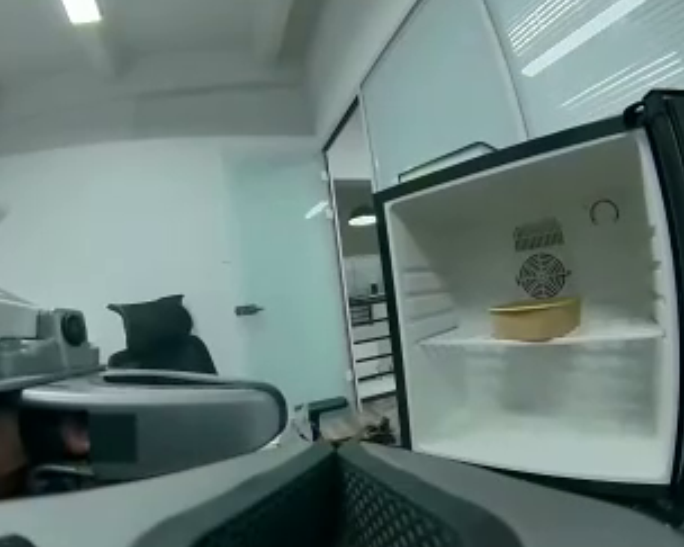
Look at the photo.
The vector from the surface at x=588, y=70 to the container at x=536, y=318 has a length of 83.1 centimeters.
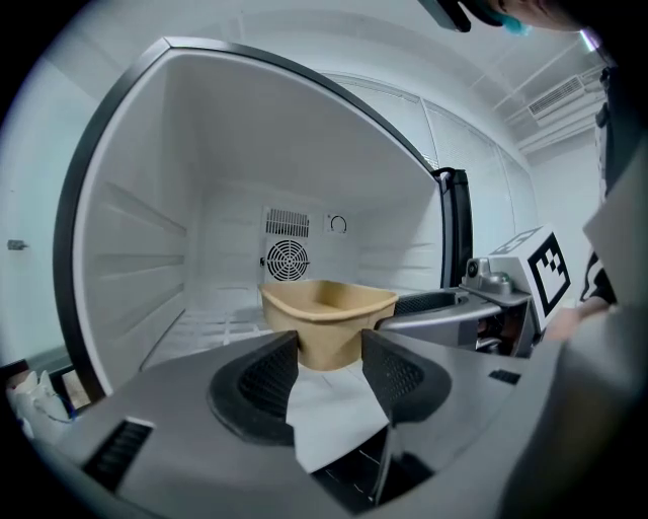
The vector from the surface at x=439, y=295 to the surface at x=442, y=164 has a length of 114.1 centimeters.
